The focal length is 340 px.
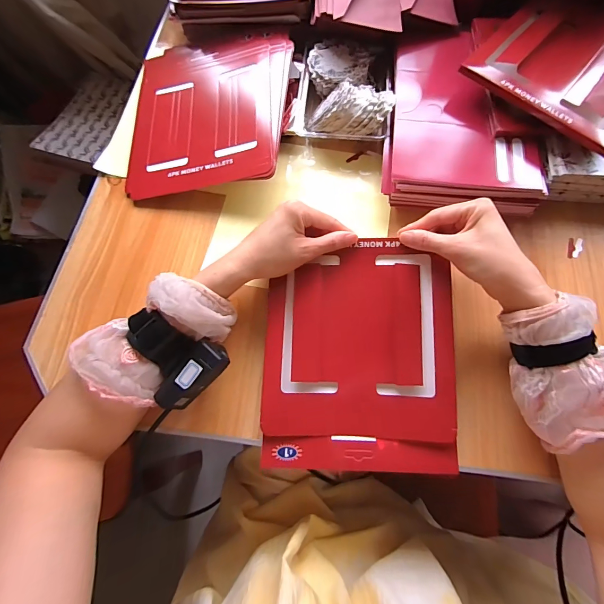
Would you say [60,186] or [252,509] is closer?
[252,509]

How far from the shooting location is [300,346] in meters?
0.360

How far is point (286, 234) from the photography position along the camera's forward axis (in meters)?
0.334

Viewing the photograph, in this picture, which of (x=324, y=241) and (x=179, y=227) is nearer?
(x=324, y=241)

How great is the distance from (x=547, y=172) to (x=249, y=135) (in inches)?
14.68

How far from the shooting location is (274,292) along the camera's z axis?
14.82 inches

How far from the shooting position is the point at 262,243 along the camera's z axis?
13.16 inches

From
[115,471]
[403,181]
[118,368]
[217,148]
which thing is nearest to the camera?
[118,368]

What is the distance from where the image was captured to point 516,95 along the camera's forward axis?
350 millimetres

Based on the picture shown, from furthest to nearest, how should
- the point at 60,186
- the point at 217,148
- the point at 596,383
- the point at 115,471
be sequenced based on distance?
the point at 60,186, the point at 115,471, the point at 217,148, the point at 596,383

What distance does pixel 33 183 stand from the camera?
987 mm

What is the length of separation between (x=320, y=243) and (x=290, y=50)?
1.004ft

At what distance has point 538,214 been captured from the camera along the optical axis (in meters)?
0.403

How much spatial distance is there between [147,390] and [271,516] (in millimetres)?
241

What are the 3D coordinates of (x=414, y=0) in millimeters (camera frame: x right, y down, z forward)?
(153, -410, 410)

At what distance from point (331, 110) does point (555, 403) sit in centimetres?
39.5

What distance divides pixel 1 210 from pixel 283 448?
3.608ft

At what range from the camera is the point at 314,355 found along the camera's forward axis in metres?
0.358

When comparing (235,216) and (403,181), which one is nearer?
(403,181)

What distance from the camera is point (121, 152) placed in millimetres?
473

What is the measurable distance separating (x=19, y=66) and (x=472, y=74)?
47.14 inches

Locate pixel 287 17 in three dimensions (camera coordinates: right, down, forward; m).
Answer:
(-0.021, -0.419, 0.460)

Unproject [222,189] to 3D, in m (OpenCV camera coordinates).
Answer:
(-0.104, -0.151, 0.442)
